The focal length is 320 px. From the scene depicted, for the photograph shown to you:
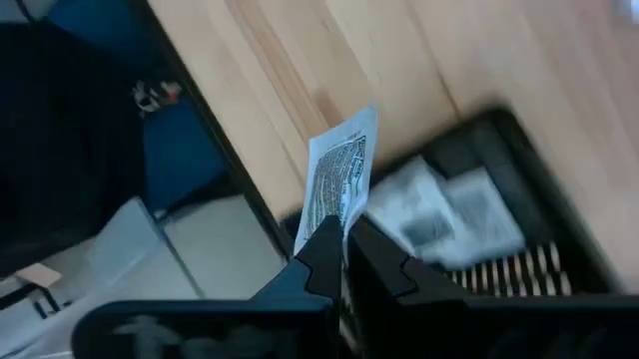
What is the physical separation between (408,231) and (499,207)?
0.060 meters

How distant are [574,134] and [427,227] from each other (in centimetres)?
9.8

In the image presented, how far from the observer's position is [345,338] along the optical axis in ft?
0.791

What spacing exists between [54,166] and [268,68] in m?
0.467

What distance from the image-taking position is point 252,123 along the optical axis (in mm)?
274

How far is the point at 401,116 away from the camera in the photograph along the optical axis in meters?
0.214

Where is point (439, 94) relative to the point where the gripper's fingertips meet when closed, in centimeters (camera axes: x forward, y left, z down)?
(8.9, -6.4, -7.0)

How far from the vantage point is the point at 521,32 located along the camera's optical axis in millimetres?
169

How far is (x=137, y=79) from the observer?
2.017ft

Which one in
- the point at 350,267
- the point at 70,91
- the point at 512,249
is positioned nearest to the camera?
the point at 350,267

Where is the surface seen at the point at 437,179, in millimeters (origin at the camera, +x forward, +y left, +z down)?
(213, -78, 1)

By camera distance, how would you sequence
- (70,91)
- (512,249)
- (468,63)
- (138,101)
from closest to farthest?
(468,63), (512,249), (70,91), (138,101)

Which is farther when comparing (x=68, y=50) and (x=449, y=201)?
(x=68, y=50)

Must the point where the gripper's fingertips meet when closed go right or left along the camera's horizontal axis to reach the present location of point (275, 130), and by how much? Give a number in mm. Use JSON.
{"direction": "left", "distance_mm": 45}

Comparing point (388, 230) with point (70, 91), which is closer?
point (388, 230)

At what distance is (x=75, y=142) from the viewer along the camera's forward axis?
1.749ft

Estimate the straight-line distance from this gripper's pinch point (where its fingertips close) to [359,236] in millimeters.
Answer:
21

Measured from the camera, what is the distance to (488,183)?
0.655 ft

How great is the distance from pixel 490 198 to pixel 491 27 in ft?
0.325

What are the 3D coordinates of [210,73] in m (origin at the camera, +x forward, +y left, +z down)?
(0.277, 0.092, -0.090)

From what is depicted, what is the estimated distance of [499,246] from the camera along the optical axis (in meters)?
0.209

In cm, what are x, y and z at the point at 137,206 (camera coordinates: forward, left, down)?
(61.0, 34.0, 5.3)

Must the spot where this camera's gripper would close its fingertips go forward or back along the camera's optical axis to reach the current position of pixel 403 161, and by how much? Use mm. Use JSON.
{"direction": "forward", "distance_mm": 110}

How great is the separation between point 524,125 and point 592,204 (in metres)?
0.058

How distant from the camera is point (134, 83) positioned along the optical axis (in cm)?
61.6

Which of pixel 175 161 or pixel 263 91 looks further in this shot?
pixel 175 161

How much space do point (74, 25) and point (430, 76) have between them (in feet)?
2.176
